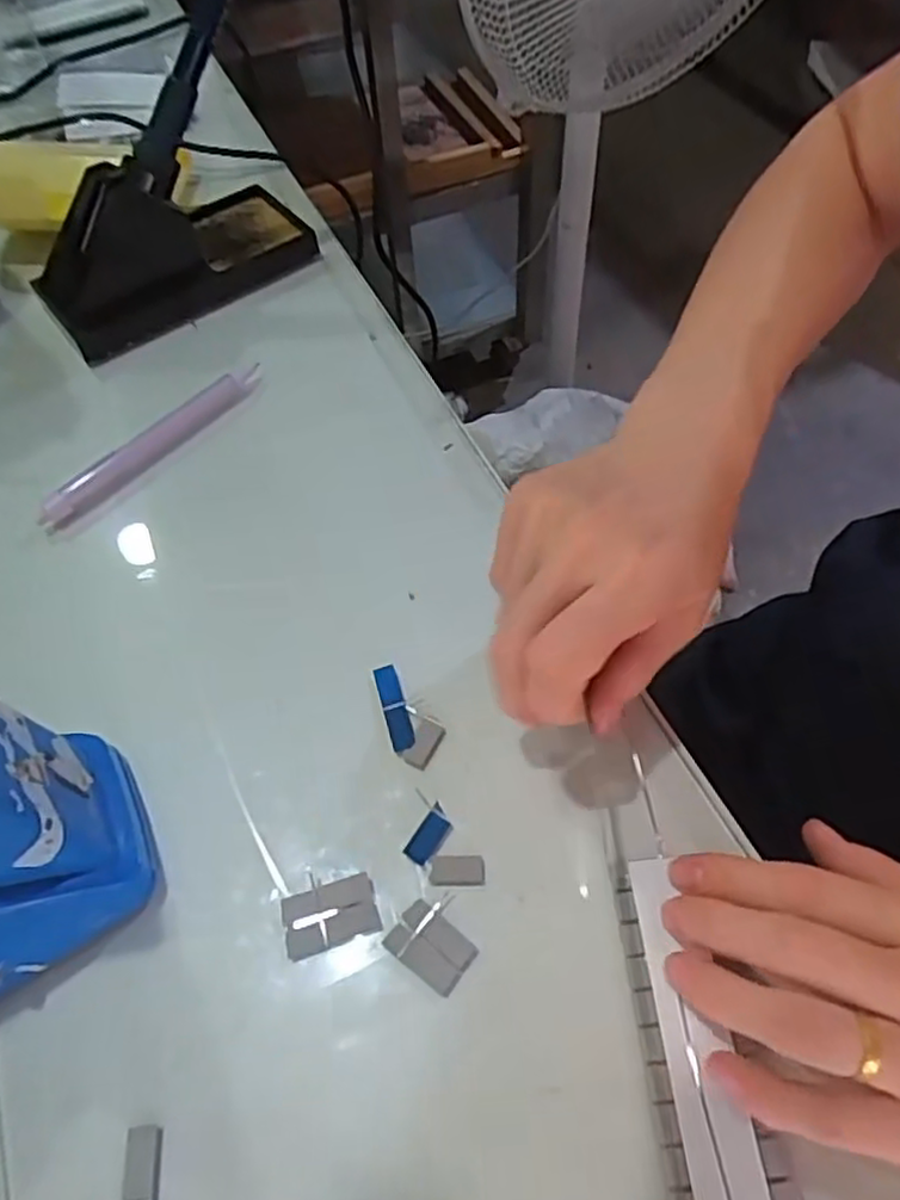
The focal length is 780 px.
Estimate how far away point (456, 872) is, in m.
0.281
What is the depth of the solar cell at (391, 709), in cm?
32.1
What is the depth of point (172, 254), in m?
0.431
